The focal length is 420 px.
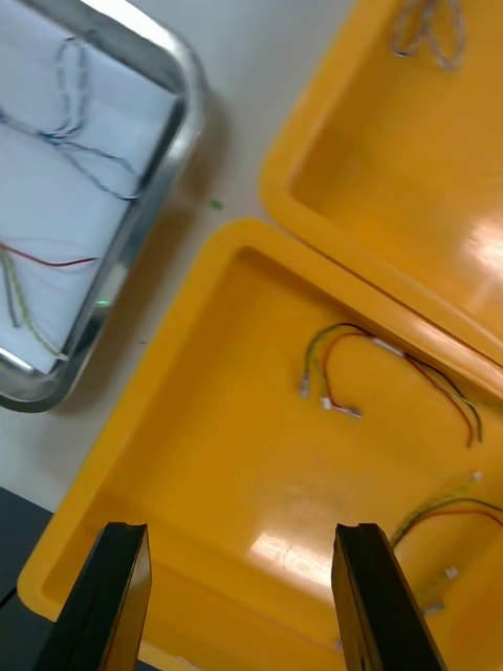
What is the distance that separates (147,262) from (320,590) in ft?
1.020

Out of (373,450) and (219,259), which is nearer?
(219,259)

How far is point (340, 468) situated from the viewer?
32.5 cm

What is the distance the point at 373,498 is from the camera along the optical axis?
33.2cm

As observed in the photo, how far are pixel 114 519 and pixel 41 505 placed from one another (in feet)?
0.213

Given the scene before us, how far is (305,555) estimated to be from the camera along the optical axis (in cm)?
34.7

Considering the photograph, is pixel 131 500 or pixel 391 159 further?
pixel 131 500

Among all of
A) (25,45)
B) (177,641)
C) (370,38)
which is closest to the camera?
(370,38)

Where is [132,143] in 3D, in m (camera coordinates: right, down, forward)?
(-0.071, -0.123, 0.264)

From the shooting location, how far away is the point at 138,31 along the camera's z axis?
0.729ft

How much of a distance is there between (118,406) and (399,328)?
16.7 cm

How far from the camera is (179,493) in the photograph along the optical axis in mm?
333

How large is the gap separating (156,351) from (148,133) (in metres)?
0.141

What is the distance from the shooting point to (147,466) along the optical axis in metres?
0.327

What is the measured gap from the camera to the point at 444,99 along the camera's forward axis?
0.256m

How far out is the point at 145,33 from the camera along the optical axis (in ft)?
0.728

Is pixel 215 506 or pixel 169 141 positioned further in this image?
pixel 215 506

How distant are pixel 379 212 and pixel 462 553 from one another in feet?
0.949

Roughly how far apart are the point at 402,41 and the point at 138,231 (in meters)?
0.196

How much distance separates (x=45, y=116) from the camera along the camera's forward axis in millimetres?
260

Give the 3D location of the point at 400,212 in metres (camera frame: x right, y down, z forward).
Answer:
(0.106, -0.082, 0.275)

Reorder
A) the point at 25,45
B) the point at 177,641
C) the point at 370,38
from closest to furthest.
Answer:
the point at 370,38 < the point at 25,45 < the point at 177,641

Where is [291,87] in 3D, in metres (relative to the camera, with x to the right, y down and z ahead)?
(0.031, -0.156, 0.258)
